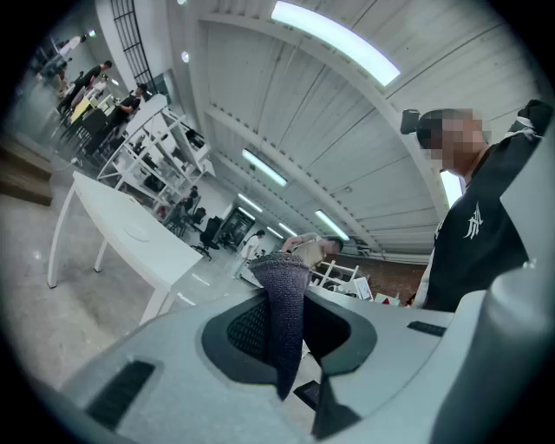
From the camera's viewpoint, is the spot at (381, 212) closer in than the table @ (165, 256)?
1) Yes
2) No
2
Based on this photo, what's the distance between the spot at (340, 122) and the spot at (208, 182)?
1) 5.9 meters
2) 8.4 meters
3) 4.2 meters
1
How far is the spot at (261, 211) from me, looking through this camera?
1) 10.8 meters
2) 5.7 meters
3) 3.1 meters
2
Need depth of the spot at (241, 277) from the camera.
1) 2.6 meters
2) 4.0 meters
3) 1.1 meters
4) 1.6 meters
2
